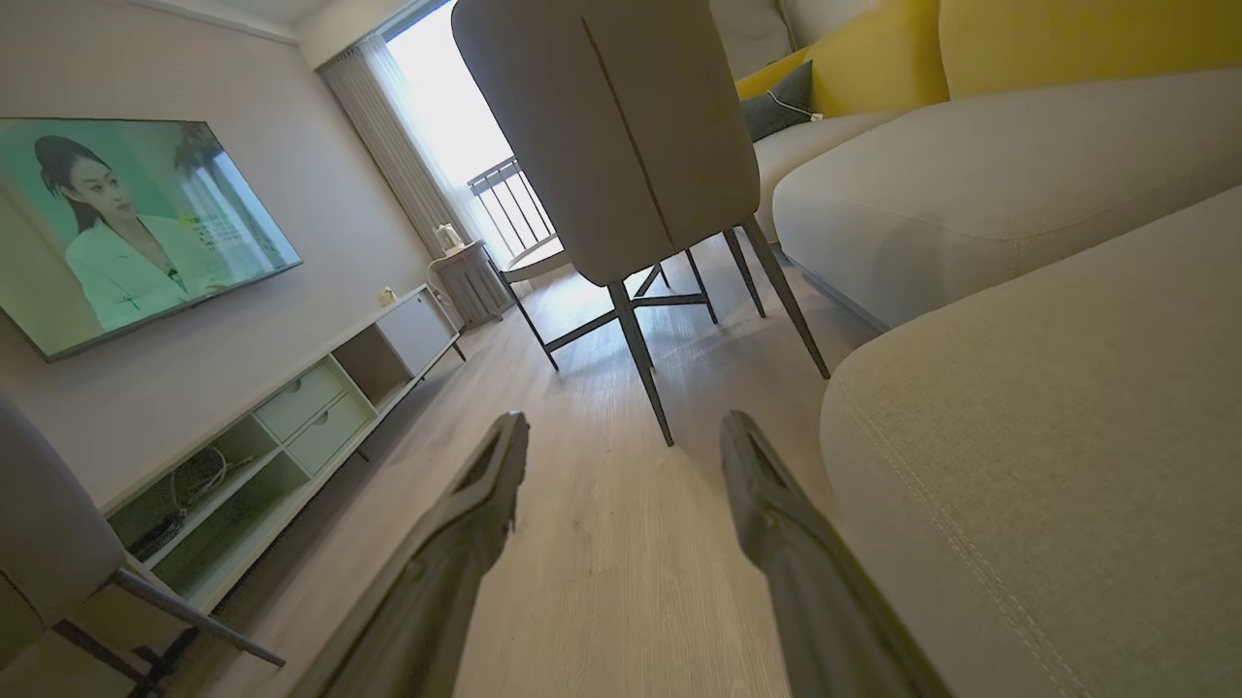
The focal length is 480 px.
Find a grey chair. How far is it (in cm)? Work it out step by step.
Pixel: (621, 137)
Edges: (554, 227), (751, 142)
Apparent size = sqrt((751 - 554)**2 + (227 - 142)**2) = 215 px
Actual size ~ 41.3 cm
Depth = focal length * actual size / apparent size = 480 * 41.3 / 215 = 92.2 cm
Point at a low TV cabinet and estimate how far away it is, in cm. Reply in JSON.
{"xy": [310, 418], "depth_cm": 174.8}
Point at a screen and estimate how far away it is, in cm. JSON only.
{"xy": [125, 212], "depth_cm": 181.4}
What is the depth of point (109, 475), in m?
1.47
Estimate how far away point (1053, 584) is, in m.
0.24
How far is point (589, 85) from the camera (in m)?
0.80
